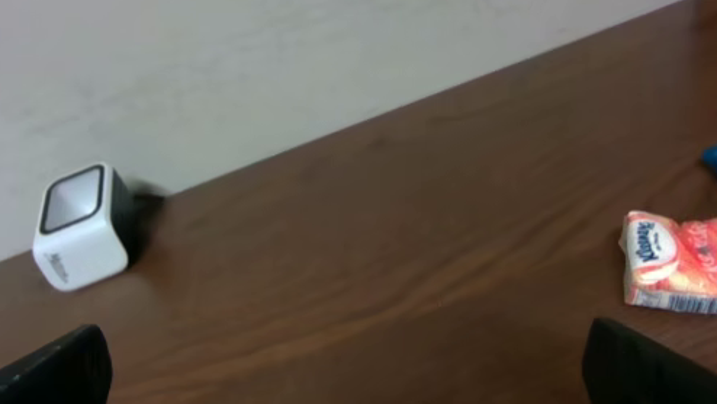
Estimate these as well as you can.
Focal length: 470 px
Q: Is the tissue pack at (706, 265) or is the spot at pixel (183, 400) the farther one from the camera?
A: the spot at pixel (183, 400)
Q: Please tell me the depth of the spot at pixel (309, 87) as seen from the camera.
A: 58.4cm
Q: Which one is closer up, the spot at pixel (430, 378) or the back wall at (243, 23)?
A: the spot at pixel (430, 378)
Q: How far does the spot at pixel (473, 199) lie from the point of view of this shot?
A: 41.0cm
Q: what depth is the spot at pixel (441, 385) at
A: 27.6cm
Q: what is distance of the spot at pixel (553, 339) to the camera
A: 27.8cm
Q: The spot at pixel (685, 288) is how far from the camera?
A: 25.6cm
